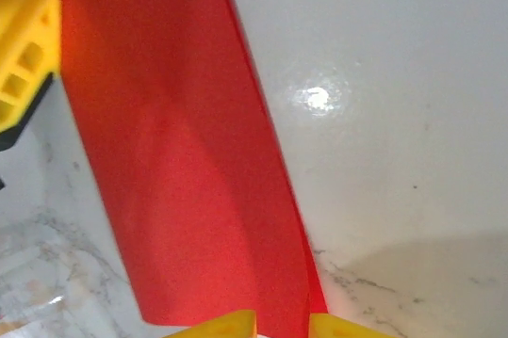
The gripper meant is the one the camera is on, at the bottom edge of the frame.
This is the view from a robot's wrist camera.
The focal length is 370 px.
The displacement from the fingertips to the red paper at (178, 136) in the end-effector frame is 0.03m left, 0.04m up and 0.04m forward.
